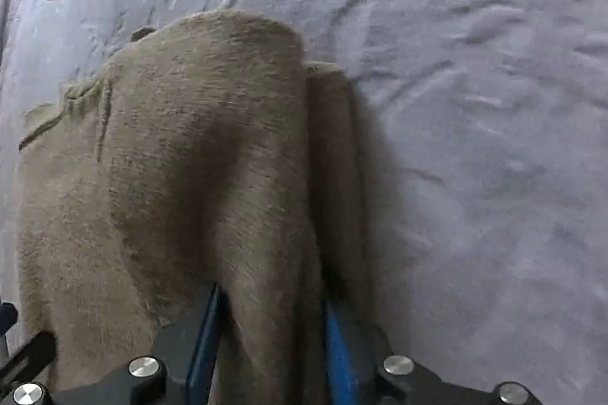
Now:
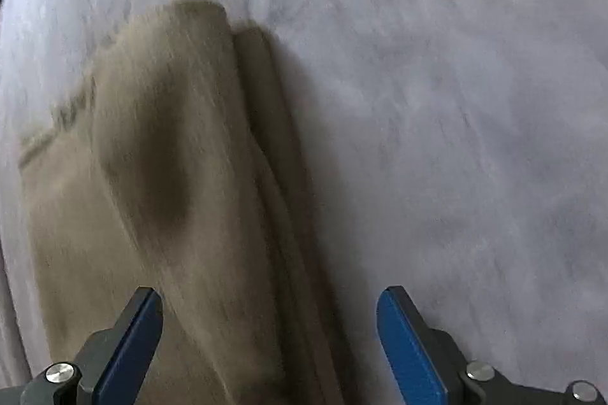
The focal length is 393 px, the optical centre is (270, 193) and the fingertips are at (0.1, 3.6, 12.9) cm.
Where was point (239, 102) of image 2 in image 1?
[302, 152]
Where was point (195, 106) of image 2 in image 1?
[247, 147]
